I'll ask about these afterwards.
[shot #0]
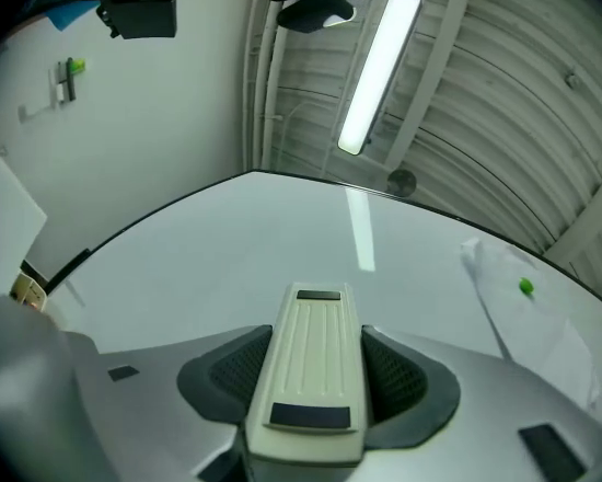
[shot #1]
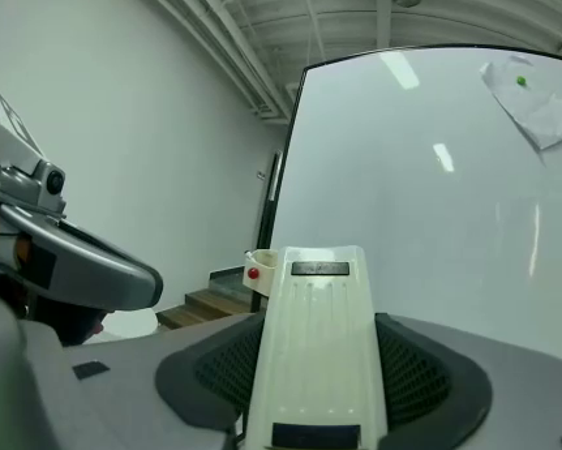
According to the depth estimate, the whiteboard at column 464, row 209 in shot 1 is thirty-three centimetres from the camera.
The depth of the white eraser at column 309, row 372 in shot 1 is seven centimetres.
